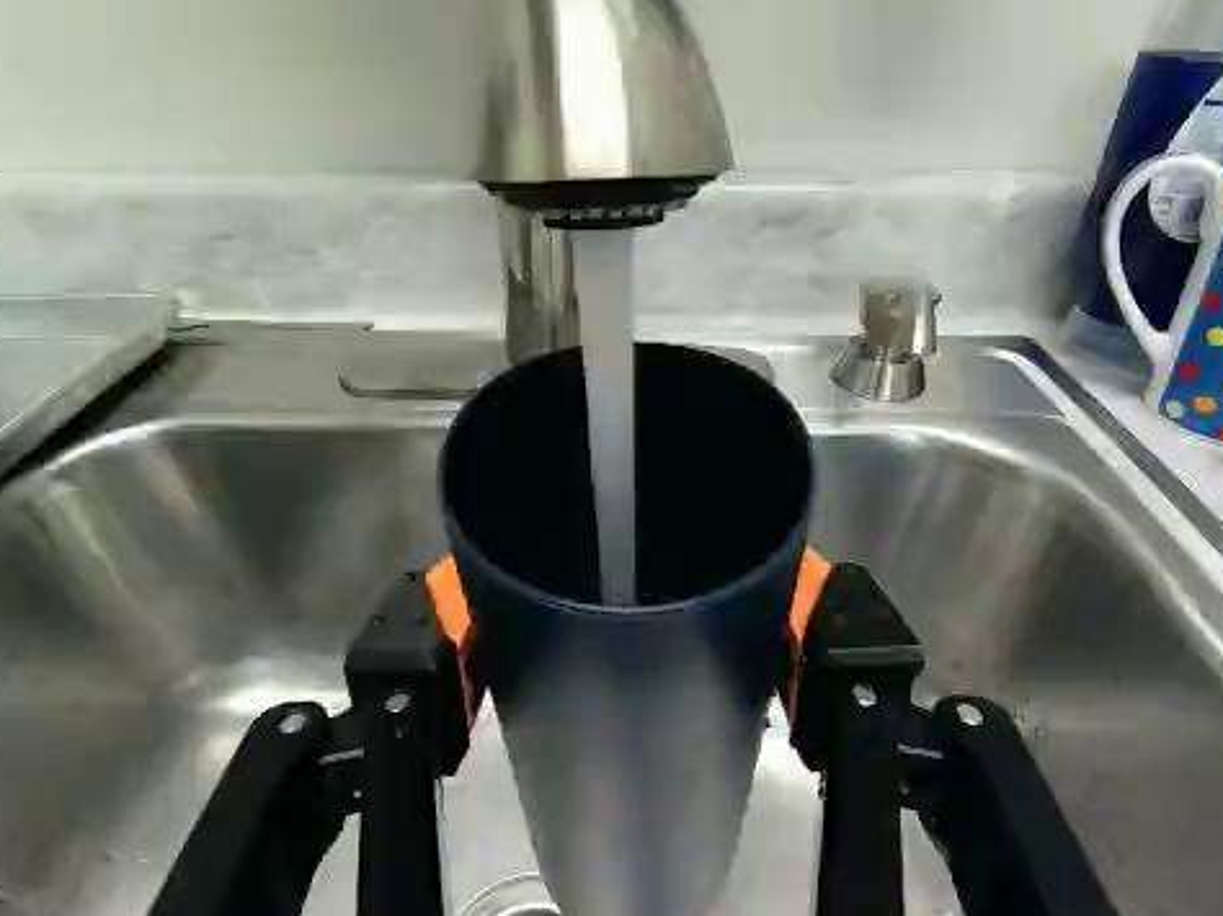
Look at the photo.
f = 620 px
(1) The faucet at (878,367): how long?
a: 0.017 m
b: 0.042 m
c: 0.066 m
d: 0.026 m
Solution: c
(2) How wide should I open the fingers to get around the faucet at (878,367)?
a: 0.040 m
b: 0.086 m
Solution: a
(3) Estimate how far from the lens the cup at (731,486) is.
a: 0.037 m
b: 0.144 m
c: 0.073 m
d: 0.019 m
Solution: b
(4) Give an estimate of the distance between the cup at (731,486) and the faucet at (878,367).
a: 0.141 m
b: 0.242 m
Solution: b
